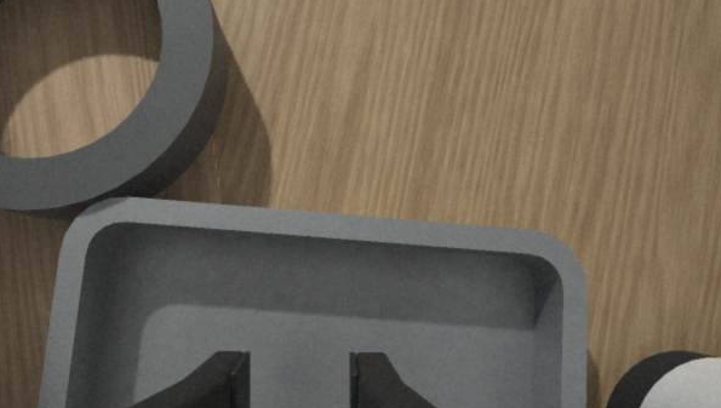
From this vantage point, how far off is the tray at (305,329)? 15.2 cm
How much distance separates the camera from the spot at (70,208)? 13.5 cm
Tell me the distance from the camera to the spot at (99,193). 13.2 cm
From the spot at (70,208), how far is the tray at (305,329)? 8.2 cm
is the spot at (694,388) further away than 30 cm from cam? no
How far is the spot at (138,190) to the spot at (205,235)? 2.5 cm
